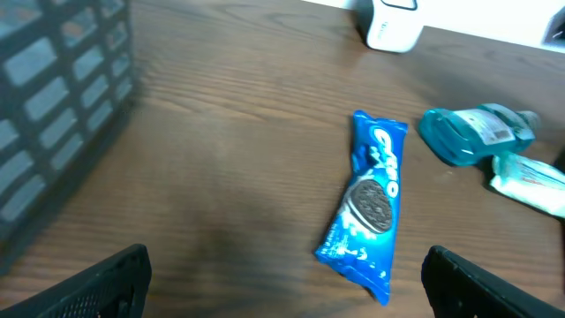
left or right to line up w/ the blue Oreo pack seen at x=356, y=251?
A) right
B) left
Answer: A
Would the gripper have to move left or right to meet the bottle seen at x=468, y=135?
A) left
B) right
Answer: B
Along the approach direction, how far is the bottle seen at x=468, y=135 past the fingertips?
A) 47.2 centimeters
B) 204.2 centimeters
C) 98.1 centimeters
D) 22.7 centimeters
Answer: D
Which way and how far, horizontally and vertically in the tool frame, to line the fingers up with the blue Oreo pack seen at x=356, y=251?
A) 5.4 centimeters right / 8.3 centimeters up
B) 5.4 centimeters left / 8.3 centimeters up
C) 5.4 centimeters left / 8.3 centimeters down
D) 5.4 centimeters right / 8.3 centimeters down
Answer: D
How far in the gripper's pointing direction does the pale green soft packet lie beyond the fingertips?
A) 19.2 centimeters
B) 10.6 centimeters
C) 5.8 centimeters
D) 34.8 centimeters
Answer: A
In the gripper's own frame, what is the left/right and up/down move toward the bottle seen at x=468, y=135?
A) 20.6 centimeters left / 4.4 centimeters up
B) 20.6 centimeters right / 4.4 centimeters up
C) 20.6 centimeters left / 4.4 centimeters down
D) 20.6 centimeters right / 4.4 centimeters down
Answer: D
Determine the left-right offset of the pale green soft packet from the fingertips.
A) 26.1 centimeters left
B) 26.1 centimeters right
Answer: B
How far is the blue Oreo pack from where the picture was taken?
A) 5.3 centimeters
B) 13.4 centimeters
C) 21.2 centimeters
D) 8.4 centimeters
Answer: C
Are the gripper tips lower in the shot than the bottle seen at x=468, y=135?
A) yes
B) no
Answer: A
